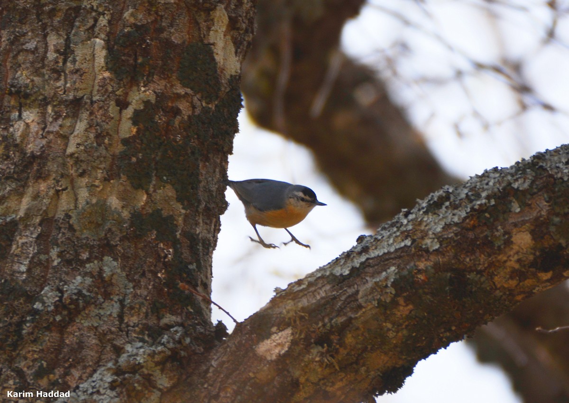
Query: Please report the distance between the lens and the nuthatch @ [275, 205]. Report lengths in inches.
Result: 41.8 in
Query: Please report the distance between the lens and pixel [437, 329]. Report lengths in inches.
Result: 23.8 in
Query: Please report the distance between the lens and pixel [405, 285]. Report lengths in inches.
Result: 23.7 in
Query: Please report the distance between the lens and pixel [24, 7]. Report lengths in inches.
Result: 27.3 in
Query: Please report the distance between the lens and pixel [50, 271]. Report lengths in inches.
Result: 25.3 in
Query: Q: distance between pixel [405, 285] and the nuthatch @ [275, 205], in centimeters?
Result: 47.3 cm
